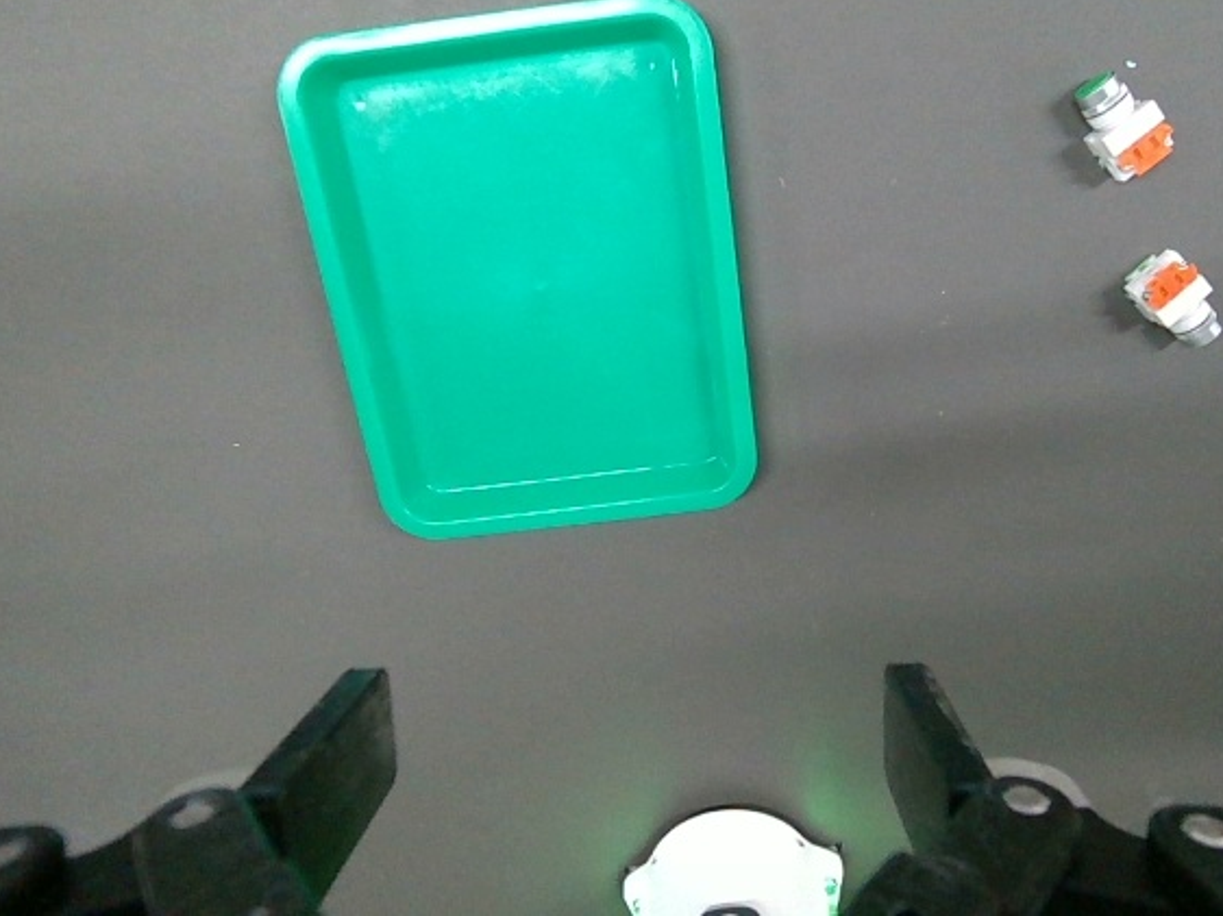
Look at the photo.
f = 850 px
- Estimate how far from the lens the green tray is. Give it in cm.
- 56.3 cm
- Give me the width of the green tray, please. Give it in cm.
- 26.5 cm
